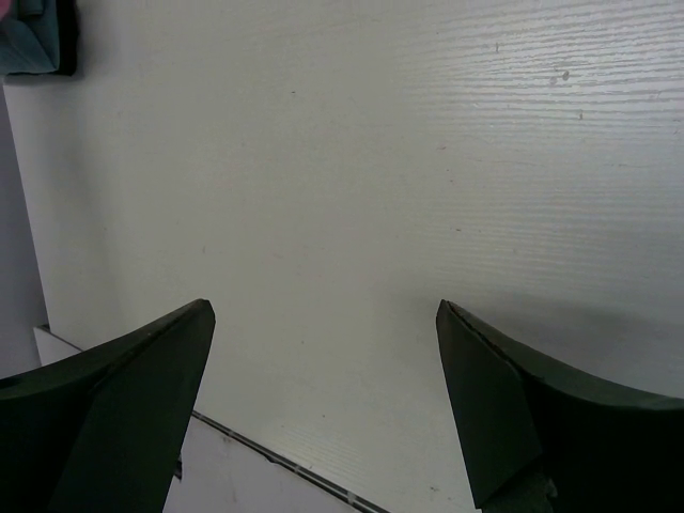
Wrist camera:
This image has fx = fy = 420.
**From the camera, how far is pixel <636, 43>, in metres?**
0.20 metres

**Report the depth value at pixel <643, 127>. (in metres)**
0.20 metres

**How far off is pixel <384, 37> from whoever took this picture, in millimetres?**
270 millimetres

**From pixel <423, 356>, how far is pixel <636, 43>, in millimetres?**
218 millimetres

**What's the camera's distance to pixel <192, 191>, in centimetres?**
42 centimetres

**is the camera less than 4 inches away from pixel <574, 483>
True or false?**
true

